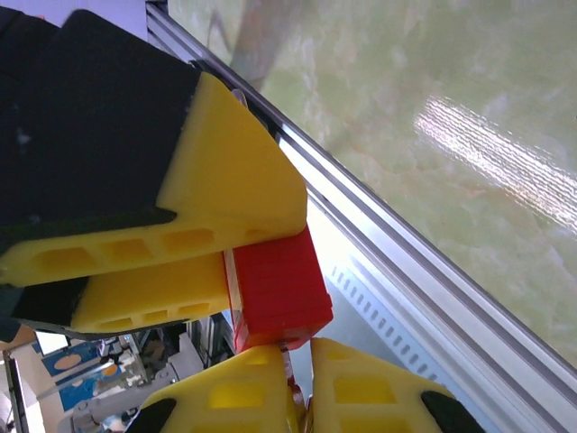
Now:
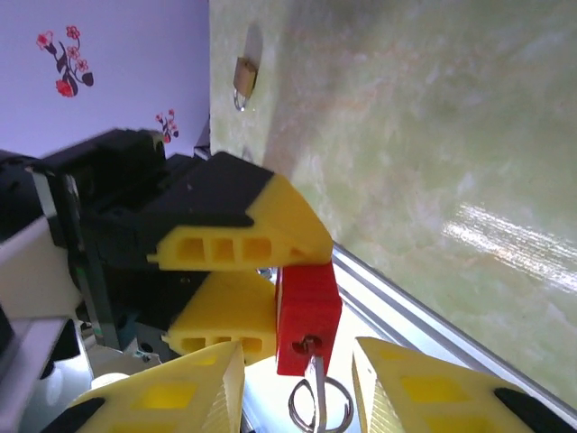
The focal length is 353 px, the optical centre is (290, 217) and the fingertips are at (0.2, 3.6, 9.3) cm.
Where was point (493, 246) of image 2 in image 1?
[507, 182]
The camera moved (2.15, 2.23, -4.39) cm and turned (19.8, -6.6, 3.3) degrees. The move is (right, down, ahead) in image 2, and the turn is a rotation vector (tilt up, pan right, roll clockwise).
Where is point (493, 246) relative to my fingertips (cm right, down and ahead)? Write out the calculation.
Same point in image 1: (507, 182)
Lens distortion: small
Without the rotation = (507, 182) rotated by (-19.8, 6.6, -3.3) degrees = (574, 293)
Disparity in x = 574 − 493 = 81 px
Pixels from centre = 574 − 290 = 284 px
Depth = (focal length × move right − pixels from centre × move ahead) / disparity = (353 × 2.15 − 284 × (-4.39)) / 81 = (758.95 − (-1246.76)) / 81 = 2005.71 / 81 = 24.8 cm
Right of the camera ≈ 14.4 cm
Down from the camera ≈ 2.1 cm
From the fingertips = (right, down, depth) − fingertips = (14.4, 2.1, 24.8) − (0.2, 3.6, 9.3) = (14.2, -1.5, 15.5) cm
Between the fingers? no
